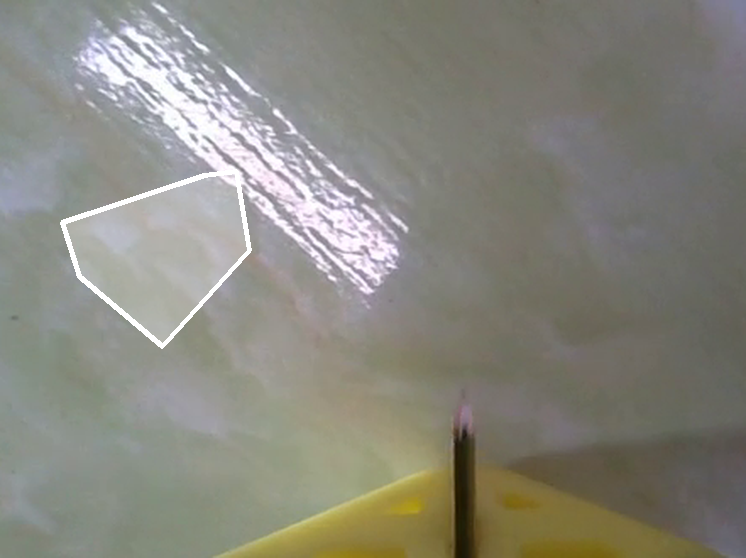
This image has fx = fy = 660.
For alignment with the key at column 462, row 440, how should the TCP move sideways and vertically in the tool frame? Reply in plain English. 0 millimetres right and 10 millimetres up, then it's aligned.
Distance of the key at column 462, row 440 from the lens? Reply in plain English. About 89 millimetres.
